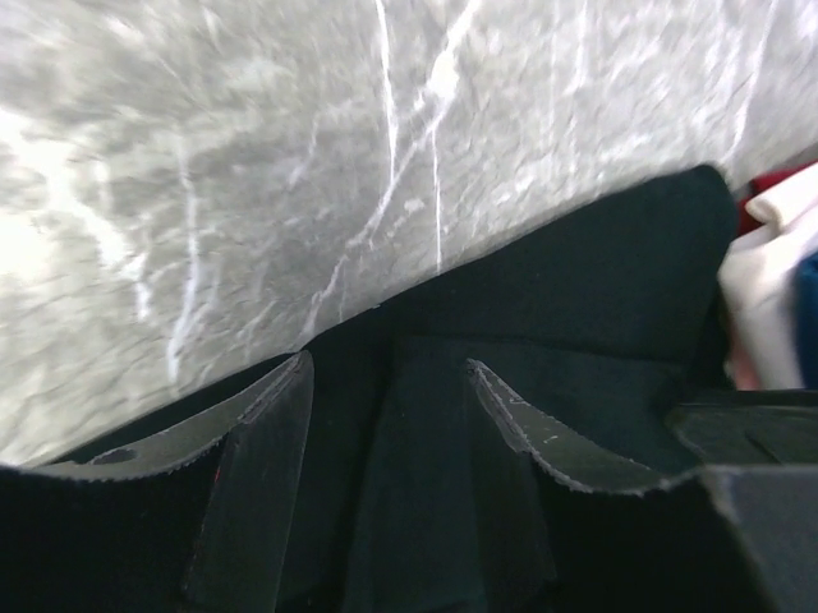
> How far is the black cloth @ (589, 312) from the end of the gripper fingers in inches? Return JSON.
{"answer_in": 5.4}
